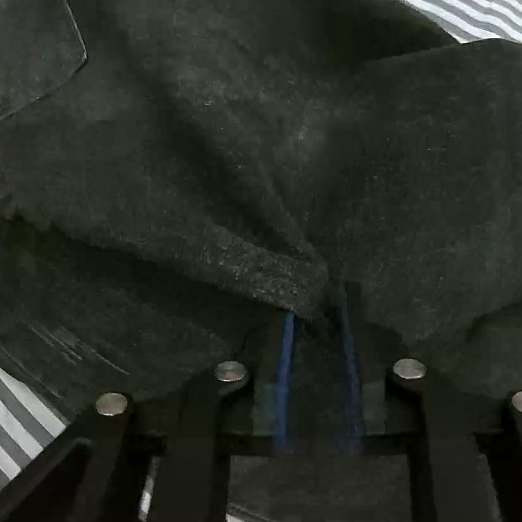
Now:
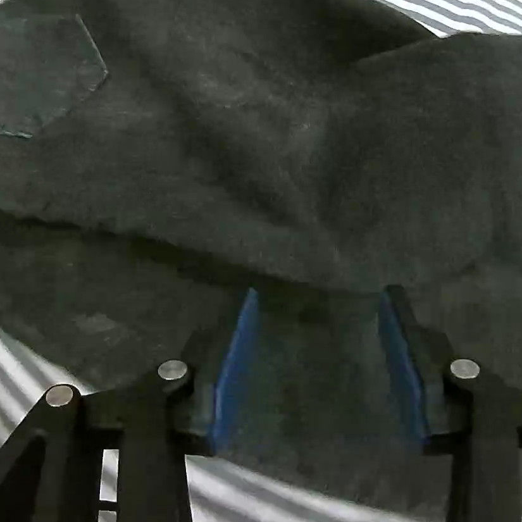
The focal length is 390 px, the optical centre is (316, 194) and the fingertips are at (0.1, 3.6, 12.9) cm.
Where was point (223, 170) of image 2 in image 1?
[203, 173]
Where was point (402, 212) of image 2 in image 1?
[406, 238]
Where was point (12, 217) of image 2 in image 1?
out of view
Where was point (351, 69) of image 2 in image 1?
[359, 71]
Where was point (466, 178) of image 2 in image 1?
[478, 203]
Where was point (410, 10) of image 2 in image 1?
[426, 10]
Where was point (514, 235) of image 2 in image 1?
out of view
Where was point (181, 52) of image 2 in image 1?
[168, 37]
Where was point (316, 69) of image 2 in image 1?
[319, 68]
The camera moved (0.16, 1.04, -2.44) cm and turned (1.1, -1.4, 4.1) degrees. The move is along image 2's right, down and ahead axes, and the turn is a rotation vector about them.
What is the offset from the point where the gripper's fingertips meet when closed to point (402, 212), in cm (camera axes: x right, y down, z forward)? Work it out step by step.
Match in image 1: (406, 238)
Lens distortion: small
With the camera's turn undone = (406, 238) rotated by (-1.1, 1.4, -4.1) degrees = (420, 239)
Parallax in y = 239 - 212 = 27 px
Pixels from centre = 239 - 194 = 45 px
Depth = (focal length × move down - pixels from centre × move ahead) / parallax = (390 × 1.04 - 45 × (-2.44)) / 27 = (405.6 - (-109.8)) / 27 = 515.4 / 27 = 19.1 cm
Right of the camera = (x - centre x) × depth / focal length = (402 - 316) × 19.1 / 390 = 4.2 cm
Down from the camera = (y - centre y) × depth / focal length = (212 - 194) × 19.1 / 390 = 0.9 cm
From the fingertips = (right, down, depth) - fingertips = (4.2, 0.9, 19.1) - (0.1, 3.6, 12.9) = (4.1, -2.7, 6.2) cm
Would the fingertips close on that exact spot? no
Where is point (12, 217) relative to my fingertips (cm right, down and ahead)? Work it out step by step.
Match in image 1: out of view, so can't triangulate
Estimated depth ≈ 18.0 cm
Right of the camera ≈ -18.1 cm
Down from the camera ≈ 1.4 cm
From the fingertips = (right, down, depth) - fingertips = (-18.1, 1.4, 18.0) - (0.1, 3.6, 12.9) = (-18.2, -2.2, 5.1) cm
Would the fingertips close on that exact spot? no
